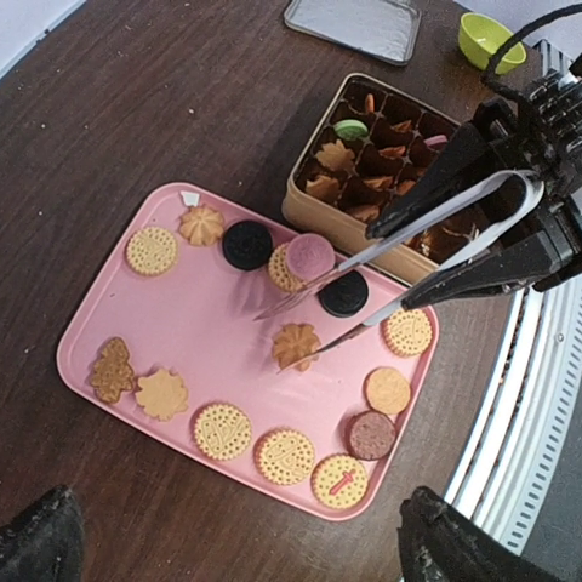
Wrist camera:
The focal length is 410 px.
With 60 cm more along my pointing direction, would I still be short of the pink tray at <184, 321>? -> no
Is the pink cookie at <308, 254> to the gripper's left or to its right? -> right
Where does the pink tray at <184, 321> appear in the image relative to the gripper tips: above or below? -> above
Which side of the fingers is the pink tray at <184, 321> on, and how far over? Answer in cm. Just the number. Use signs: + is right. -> -5.0
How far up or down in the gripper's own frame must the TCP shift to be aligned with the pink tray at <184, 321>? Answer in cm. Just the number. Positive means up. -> -7.5
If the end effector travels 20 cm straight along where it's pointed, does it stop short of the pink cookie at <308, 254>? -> yes
